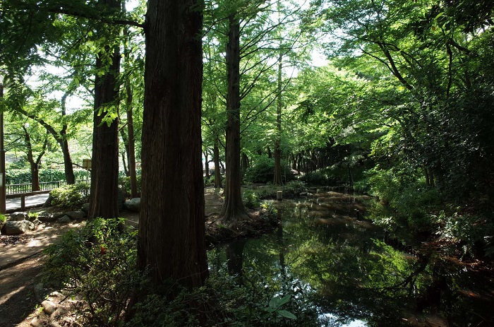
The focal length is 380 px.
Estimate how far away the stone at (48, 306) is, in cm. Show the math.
Endpoints: (41, 307), (56, 307)
Actual size ≈ 15.0 cm
Size in pixels = 56 - 41 = 15 px
Distance from the camera = focal length × actual size / size in pixels = 380 × 15.0 / 15 = 380.0 cm
